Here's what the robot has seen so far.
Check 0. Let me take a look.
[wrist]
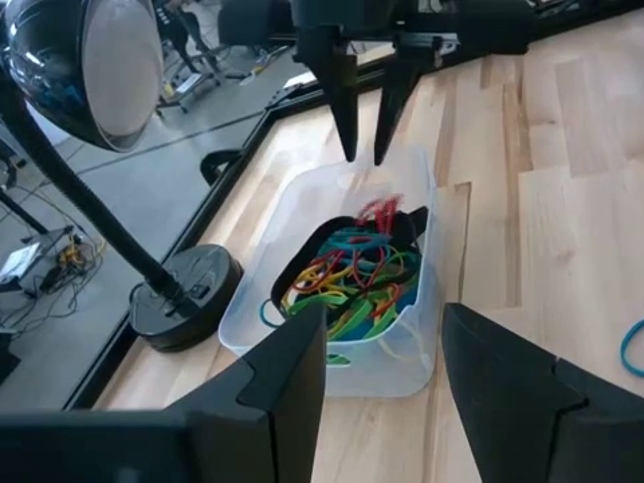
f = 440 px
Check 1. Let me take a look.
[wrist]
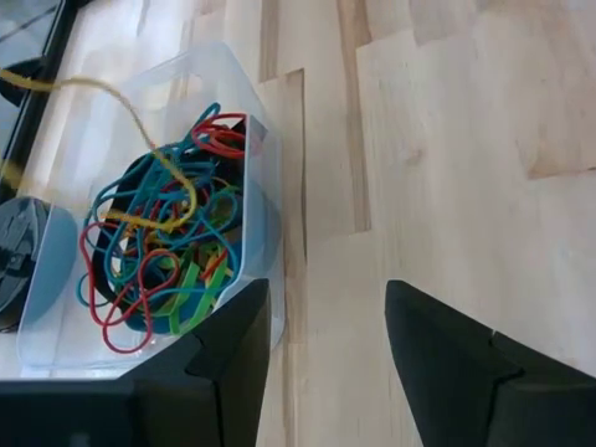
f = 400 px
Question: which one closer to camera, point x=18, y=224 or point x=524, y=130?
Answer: Point x=524, y=130 is closest.

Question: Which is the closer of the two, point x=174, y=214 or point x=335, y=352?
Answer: Point x=335, y=352 is the nearer one.

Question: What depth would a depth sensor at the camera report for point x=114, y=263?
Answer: Depth: 0.270 meters.

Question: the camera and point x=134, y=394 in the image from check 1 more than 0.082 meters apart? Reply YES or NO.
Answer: NO.

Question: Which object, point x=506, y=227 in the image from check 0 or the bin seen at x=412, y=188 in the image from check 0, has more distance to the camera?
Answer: Farther: the bin seen at x=412, y=188 in the image from check 0

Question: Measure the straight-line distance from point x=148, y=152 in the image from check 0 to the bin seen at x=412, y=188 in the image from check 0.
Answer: I get 4.057 meters.

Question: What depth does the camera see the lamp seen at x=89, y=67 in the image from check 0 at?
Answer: Its depth is about 0.278 meters.

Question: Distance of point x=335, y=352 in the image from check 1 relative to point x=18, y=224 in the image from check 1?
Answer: Best guess: 0.322 meters.

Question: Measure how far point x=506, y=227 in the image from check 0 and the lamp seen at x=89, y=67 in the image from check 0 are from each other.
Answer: 0.326 meters

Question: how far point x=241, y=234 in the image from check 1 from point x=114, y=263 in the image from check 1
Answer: I'd say 0.095 meters.

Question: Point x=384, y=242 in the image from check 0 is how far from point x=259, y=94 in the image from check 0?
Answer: They're about 3.746 meters apart.

